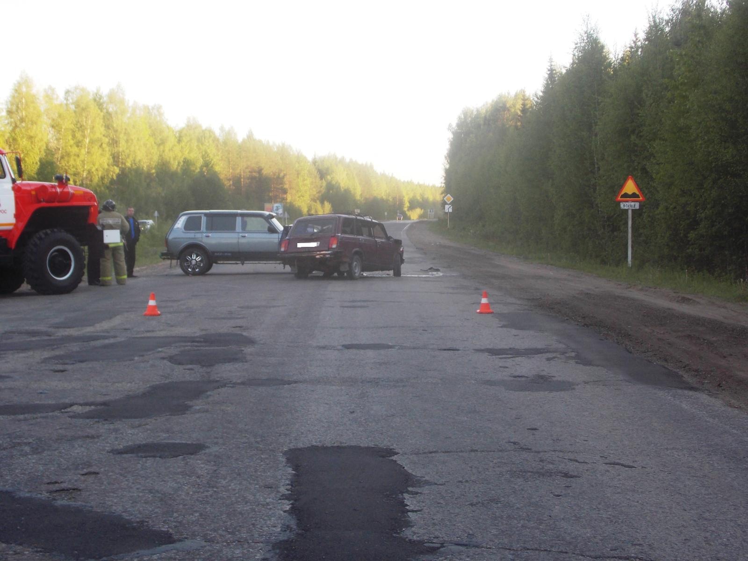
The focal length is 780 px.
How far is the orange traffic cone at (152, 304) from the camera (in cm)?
1270.3
